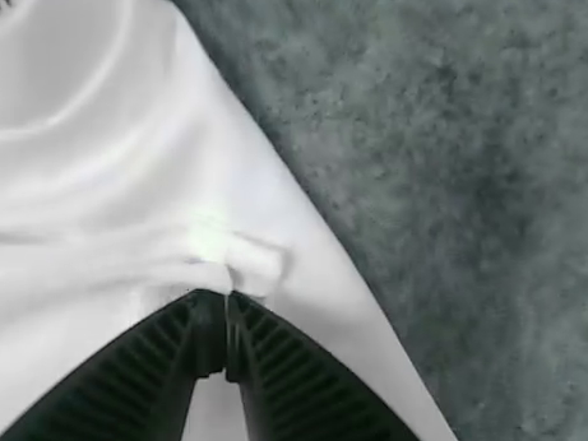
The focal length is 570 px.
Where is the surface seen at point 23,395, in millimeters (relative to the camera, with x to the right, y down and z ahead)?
(-58, 38, 123)

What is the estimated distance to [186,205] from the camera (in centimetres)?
12.0

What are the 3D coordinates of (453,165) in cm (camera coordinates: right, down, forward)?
(3.6, -1.3, 13.3)

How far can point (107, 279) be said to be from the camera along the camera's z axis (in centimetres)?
12.0

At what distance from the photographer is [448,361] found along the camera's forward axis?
14.6 cm

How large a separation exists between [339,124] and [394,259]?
0.04 m

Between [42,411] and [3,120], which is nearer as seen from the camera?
[42,411]

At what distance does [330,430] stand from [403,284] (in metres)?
0.06

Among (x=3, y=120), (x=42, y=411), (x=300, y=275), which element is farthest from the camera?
(x=300, y=275)

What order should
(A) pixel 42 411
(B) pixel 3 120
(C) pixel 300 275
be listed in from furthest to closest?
1. (C) pixel 300 275
2. (B) pixel 3 120
3. (A) pixel 42 411

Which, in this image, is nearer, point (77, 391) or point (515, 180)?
point (77, 391)

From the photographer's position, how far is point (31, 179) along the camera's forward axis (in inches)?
4.39

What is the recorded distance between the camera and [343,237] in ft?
0.43

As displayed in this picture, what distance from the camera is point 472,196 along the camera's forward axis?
0.447 feet

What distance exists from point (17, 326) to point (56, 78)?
2.07 inches

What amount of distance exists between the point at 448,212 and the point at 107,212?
77 mm

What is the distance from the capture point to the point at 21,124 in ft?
0.35

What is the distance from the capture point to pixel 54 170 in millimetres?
112

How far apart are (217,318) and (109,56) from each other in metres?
0.06

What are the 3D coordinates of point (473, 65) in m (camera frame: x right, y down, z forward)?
(0.039, -0.034, 0.128)

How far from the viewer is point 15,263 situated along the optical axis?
115 mm

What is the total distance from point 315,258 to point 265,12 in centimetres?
5.3

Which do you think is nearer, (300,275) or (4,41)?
(4,41)
